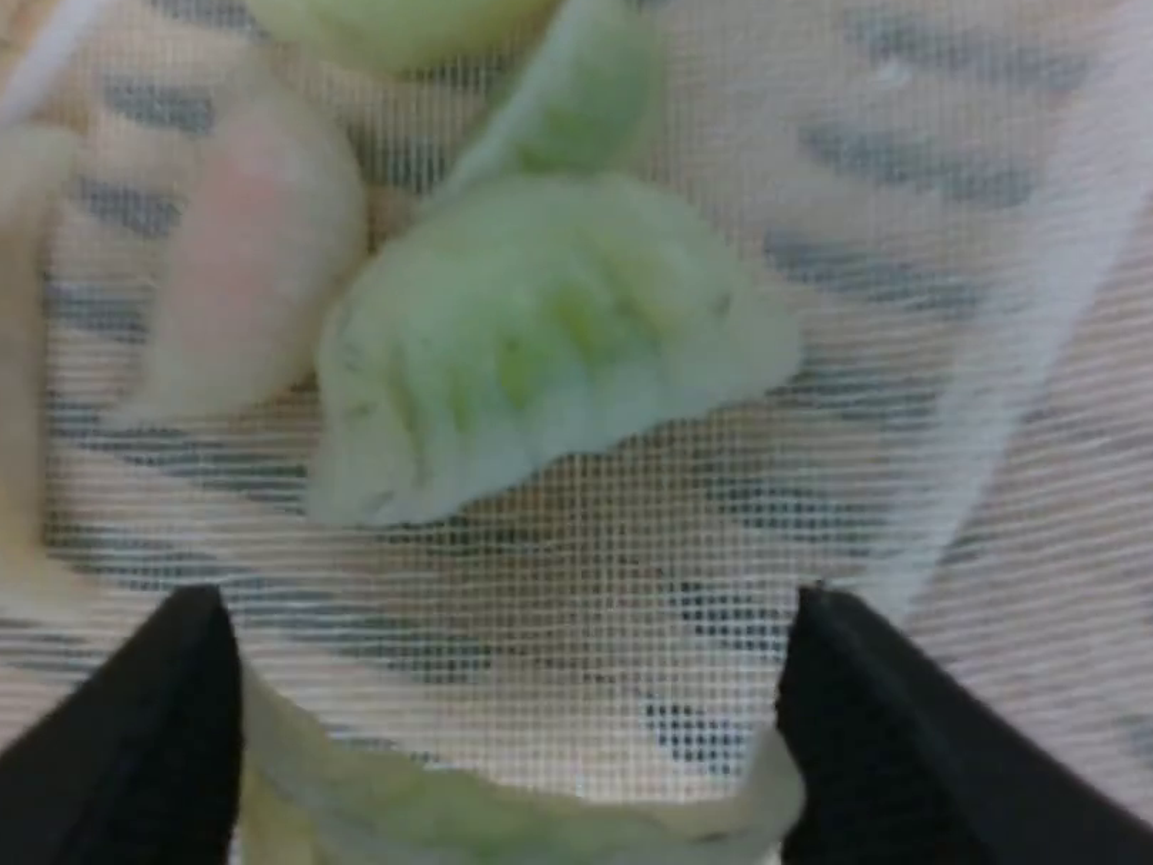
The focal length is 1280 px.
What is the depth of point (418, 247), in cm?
14.0
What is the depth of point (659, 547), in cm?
14.7
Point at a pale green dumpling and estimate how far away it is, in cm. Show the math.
Location: (557, 321)
Endpoints: (323, 404), (729, 246)
Size in the image = √((729 - 323)² + (404 - 246)²) = 436 px
Real size ≈ 4.9 cm
Depth = focal length × real size / size in the image = 1280 × 4.9 / 436 = 14.4 cm
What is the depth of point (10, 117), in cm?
15.0
